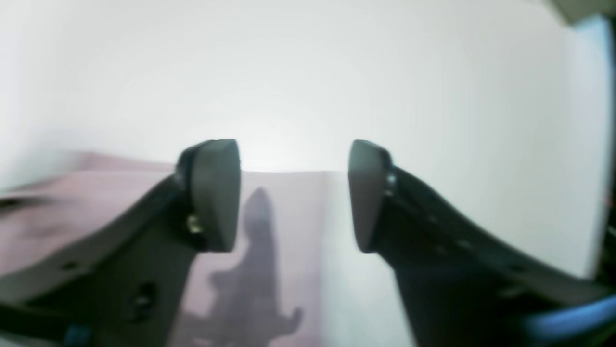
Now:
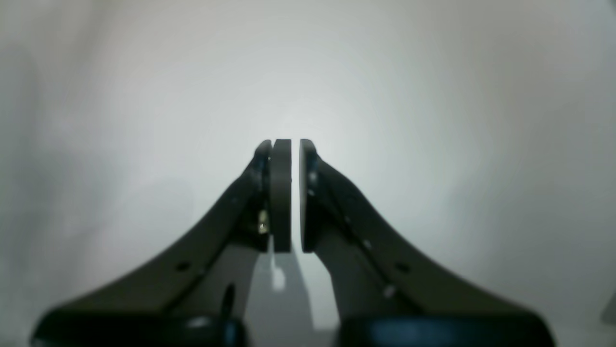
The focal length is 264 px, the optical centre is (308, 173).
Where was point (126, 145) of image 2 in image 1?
hidden
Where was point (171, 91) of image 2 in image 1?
[256, 180]
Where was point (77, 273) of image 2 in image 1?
out of view
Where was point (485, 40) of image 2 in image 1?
[488, 197]
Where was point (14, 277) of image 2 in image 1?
out of view
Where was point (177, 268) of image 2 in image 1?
on the gripper
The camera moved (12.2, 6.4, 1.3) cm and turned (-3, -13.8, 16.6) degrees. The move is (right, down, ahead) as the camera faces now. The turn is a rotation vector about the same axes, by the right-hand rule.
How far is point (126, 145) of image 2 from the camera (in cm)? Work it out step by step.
Same point in image 1: hidden, so can't triangulate
Depth ≈ 20.6 cm
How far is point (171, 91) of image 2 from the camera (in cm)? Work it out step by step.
Same point in image 1: (256, 180)
Lens distortion: small
Without the rotation = (256, 180) rotated by (3, 13.8, -16.6) degrees = (322, 172)
Shift in x = 322 - 171 = 151 px
Pixels from centre = 322 - 308 = 14 px
Depth = (focal length * move right - pixels from centre * move ahead) / shift = (264 * 12.2 - 14 * 1.3) / 151 = (3220.8 - 18.2) / 151 = 3202.6 / 151 = 21.2 cm
